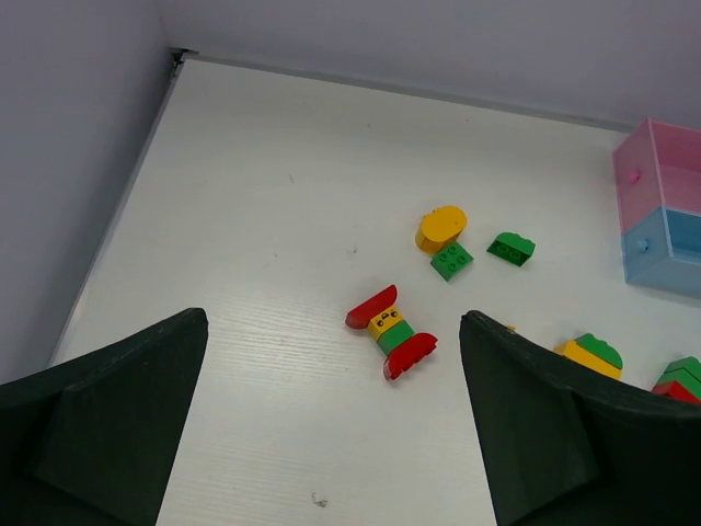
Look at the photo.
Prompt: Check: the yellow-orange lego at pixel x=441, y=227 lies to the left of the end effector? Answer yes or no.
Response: No

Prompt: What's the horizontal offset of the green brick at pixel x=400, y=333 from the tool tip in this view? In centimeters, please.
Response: Looks like 6.1 centimeters right.

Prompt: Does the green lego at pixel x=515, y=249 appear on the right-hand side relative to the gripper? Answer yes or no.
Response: Yes

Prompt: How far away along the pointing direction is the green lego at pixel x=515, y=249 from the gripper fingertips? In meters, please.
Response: The green lego at pixel x=515, y=249: 0.265 meters.

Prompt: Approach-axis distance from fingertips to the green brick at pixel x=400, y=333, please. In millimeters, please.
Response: Estimated 153 millimeters.

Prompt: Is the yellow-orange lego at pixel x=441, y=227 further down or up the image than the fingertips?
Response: In the image, the yellow-orange lego at pixel x=441, y=227 appears further up.

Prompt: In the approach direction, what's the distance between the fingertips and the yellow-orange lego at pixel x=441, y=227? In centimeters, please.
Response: 28.4 centimeters in the pointing direction.

